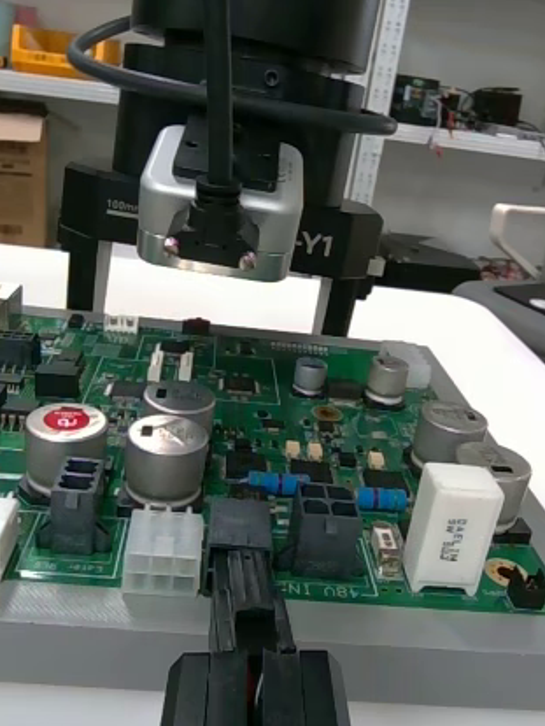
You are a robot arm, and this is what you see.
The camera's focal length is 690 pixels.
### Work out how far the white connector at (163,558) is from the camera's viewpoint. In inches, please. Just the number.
5.0

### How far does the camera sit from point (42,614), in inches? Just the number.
4.8

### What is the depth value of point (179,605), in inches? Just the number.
5.0

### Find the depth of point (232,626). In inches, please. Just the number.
4.4

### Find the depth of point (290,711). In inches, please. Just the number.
3.6

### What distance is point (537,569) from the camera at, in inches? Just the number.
5.9

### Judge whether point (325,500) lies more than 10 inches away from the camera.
No.

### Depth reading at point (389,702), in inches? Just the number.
5.1

